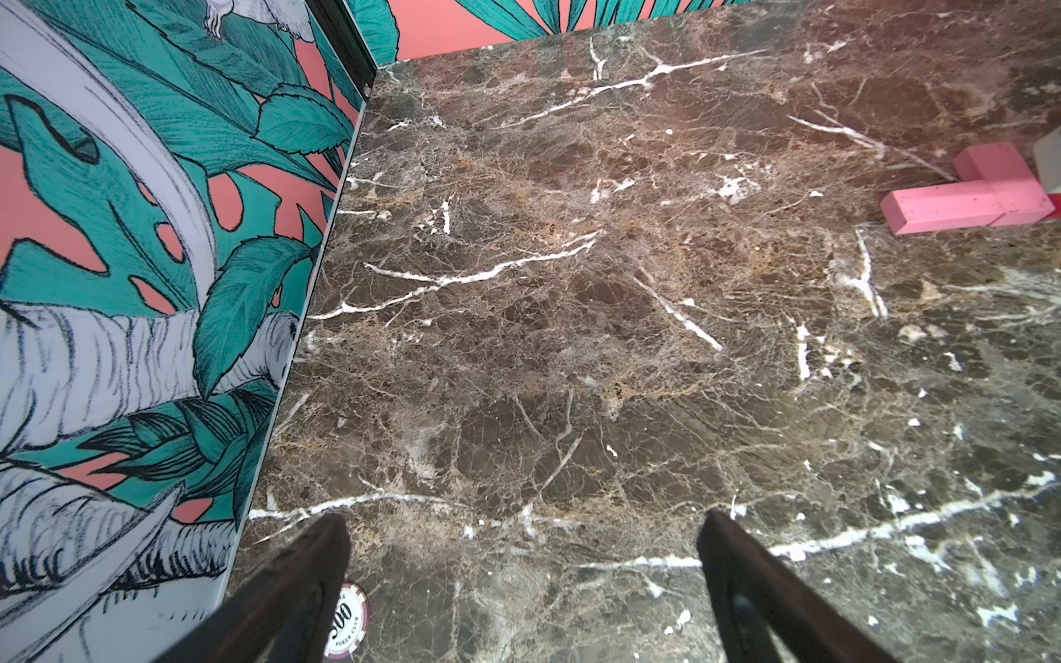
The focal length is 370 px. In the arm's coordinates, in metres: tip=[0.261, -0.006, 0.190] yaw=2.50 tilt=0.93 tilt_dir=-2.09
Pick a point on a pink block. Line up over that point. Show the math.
Pink block: at (948, 205)
Where the gripper would land: (566, 521)
Error right in the image ≈ 0.292 m
Error up in the image ≈ 0.192 m
Image right, in the arm's axes = (cos(yaw), sin(yaw)) = (cos(2.50), sin(2.50)) = (-0.801, 0.598)
Image up, in the arm's axes = (-sin(yaw), cos(yaw)) = (-0.598, -0.801)
Move = error right × image right + error up × image up = 0.292 × (-0.801, 0.598) + 0.192 × (-0.598, -0.801) = (-0.349, 0.021) m
New position = tip + move = (0.261, -0.006) + (-0.349, 0.021) = (-0.088, 0.015) m
Distance to move = √((-0.349)² + 0.021²) = 0.350 m
Already lined up (within 0.02 m)? 0.350 ≥ 0.02, so no
